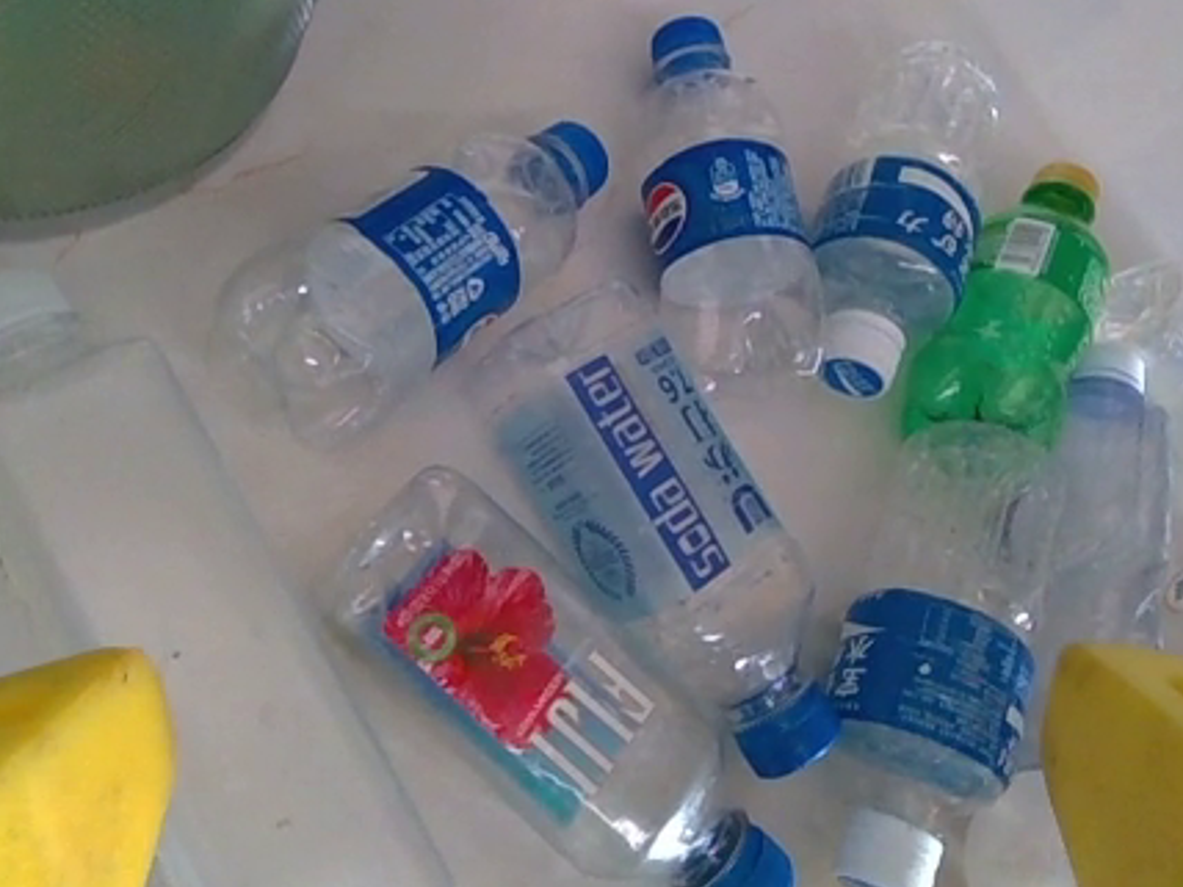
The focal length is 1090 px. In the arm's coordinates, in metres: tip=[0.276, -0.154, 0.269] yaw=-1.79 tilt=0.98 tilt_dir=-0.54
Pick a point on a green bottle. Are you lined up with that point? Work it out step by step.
Green bottle: at (1001, 363)
Spot straight below the gripper: (258, 794)
Error right in the image ≈ 0.258 m
Error up in the image ≈ 0.152 m
Image right, in the arm's axes = (cos(yaw), sin(yaw)) = (cos(-1.79), sin(-1.79)) = (-0.217, -0.976)
Image up, in the arm's axes = (-sin(yaw), cos(yaw)) = (0.976, -0.217)
Move = error right · image right + error up · image up = 0.258 · (-0.217, -0.976) + 0.152 · (0.976, -0.217) = (0.092, -0.285) m
New position = tip + move = (0.276, -0.154) + (0.092, -0.285) = (0.368, -0.439) m
Distance to move = √(0.092² + (-0.285)²) = 0.299 m
Lined up (within 0.02 m)? 0.299 ≥ 0.02, so no
